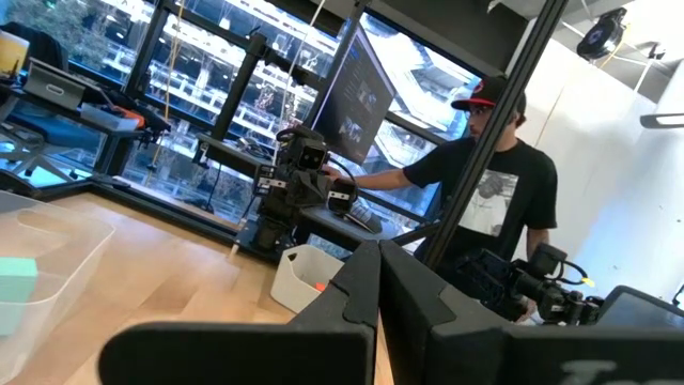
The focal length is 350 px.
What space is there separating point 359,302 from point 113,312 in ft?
1.503

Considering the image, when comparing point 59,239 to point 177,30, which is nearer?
point 59,239

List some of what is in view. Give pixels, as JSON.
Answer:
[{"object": "person", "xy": [486, 183]}]

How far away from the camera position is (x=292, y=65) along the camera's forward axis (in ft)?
4.093

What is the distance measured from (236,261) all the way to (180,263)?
0.406 feet

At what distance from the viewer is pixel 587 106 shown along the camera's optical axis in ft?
10.036

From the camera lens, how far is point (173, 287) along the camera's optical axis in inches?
20.13

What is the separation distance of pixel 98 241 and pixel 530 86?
133.03 inches

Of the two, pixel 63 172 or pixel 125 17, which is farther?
pixel 125 17

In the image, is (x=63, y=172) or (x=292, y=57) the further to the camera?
(x=292, y=57)

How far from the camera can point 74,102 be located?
1.699 meters

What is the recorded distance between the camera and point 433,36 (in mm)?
3266

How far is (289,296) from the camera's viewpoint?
593mm

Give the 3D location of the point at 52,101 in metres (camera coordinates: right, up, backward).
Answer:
(-1.443, 0.467, -1.686)

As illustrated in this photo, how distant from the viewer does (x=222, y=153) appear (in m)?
1.164

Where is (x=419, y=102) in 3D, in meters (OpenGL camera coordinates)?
(0.761, 0.961, -3.544)

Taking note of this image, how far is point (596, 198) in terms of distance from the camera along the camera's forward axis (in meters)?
3.166

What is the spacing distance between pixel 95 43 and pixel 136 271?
3.569m
